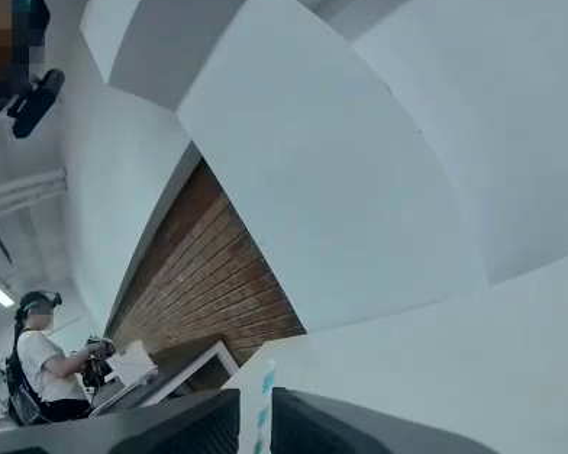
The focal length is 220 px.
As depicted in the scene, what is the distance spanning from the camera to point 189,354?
0.947 m

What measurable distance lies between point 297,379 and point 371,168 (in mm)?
397

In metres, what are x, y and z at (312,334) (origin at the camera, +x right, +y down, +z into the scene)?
(0.075, 0.258, 0.492)

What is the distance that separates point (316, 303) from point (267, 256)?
0.163m

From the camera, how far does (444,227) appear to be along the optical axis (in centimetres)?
32.7

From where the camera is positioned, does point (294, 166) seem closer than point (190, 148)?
Yes

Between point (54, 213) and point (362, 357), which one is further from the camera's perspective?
point (54, 213)

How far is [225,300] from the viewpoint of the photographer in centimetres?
94.9

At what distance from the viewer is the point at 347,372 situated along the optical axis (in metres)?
0.306

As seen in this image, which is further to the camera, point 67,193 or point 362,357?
point 67,193

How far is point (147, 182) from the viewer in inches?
31.99

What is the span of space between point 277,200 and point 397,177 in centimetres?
23.5

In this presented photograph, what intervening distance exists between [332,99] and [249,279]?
665 millimetres

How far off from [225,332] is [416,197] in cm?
103.9

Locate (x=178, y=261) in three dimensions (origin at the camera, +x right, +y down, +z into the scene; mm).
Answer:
(-565, 173, 1080)

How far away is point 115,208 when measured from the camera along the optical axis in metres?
1.049

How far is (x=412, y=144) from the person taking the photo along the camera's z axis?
1.080 feet

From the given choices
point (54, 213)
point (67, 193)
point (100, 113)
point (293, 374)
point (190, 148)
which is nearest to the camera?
point (293, 374)

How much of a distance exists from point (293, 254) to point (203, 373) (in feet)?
4.843

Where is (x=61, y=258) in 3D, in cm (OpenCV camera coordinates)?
(-405.6, 36.3, 279.5)

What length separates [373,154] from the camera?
1.191 feet

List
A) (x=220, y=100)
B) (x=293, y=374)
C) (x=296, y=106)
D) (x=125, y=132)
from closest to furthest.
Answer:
(x=293, y=374) → (x=296, y=106) → (x=220, y=100) → (x=125, y=132)

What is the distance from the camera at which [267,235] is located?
508 mm
